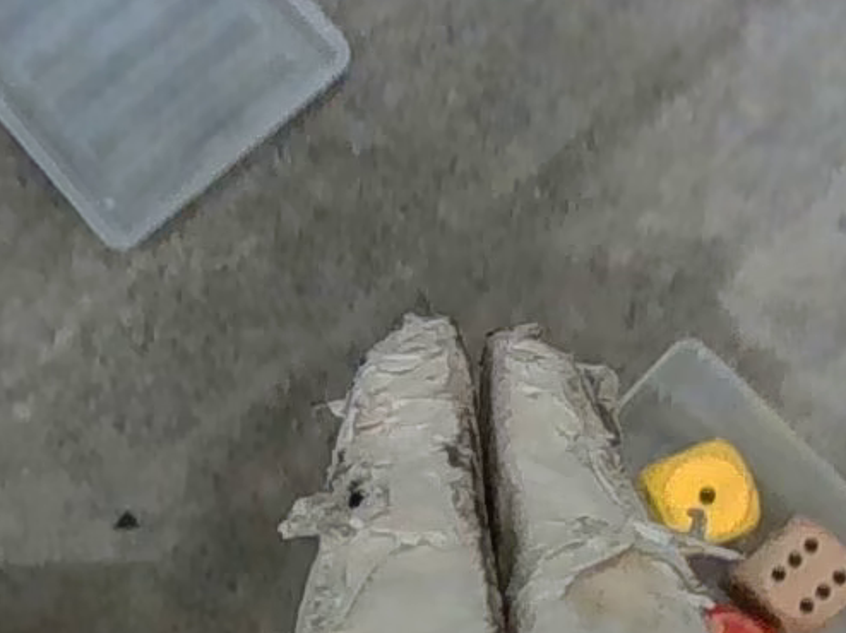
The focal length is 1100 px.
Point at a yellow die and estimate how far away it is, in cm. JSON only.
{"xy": [696, 485], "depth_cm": 55.3}
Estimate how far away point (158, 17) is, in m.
0.655
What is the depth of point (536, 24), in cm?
64.4
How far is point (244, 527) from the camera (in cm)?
61.9
